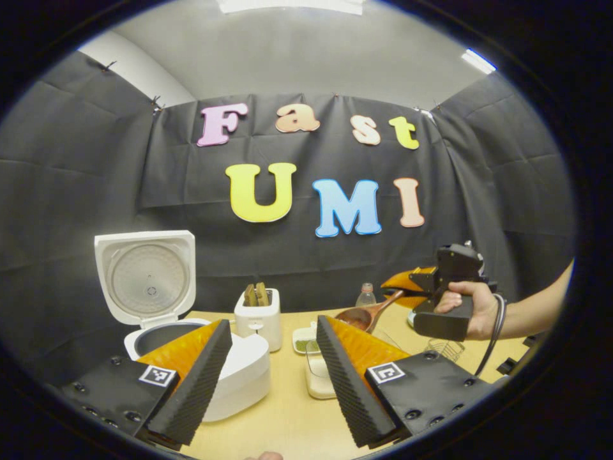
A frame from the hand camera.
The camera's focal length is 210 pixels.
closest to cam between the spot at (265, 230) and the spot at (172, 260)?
The spot at (172, 260).

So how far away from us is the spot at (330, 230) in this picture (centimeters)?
Around 100.2 cm.

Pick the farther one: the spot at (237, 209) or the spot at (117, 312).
The spot at (237, 209).

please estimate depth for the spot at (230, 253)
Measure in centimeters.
Around 90.9 cm.

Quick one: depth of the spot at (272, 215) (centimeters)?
Around 95.7 cm.

